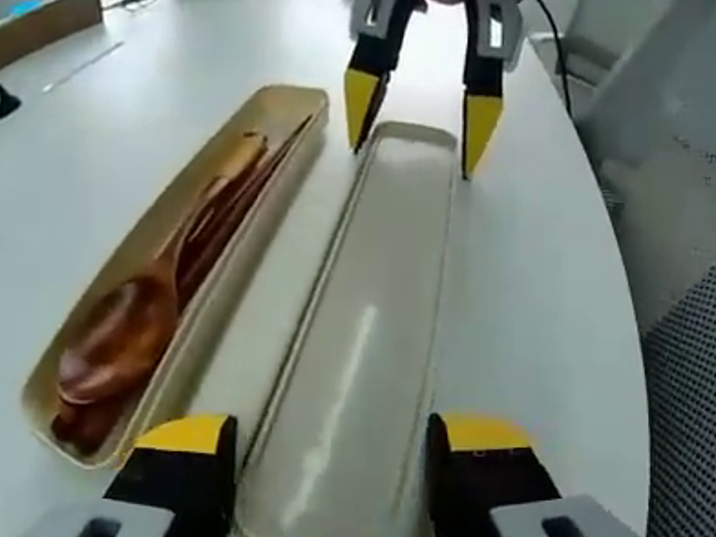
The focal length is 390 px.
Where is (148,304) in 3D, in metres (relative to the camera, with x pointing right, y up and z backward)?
(-0.077, -0.014, -0.128)

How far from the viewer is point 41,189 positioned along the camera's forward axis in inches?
7.95

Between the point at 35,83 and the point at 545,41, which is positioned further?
the point at 545,41

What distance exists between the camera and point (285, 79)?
30.1cm

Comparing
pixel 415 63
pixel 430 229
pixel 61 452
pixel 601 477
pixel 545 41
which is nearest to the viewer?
pixel 61 452

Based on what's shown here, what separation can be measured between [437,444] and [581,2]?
159.9 cm

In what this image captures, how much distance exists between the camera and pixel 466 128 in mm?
198

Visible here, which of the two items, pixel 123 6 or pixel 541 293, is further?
pixel 123 6

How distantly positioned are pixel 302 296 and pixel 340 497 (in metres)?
0.082

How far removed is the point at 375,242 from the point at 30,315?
0.591 ft

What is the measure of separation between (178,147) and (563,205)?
0.251m

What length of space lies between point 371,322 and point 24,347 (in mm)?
165

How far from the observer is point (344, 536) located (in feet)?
0.331

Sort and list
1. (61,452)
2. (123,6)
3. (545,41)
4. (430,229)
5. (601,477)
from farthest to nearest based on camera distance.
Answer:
(545,41)
(123,6)
(430,229)
(601,477)
(61,452)

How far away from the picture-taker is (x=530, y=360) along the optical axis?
0.144m

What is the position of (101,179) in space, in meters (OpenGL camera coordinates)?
(-0.168, 0.055, -0.208)

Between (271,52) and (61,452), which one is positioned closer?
(61,452)

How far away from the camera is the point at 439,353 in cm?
14.6

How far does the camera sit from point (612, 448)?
11.7 cm

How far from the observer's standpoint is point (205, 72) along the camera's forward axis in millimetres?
318

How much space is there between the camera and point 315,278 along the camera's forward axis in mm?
166

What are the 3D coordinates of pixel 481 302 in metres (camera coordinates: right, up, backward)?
(0.053, -0.015, -0.162)

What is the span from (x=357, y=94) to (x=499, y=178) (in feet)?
0.325
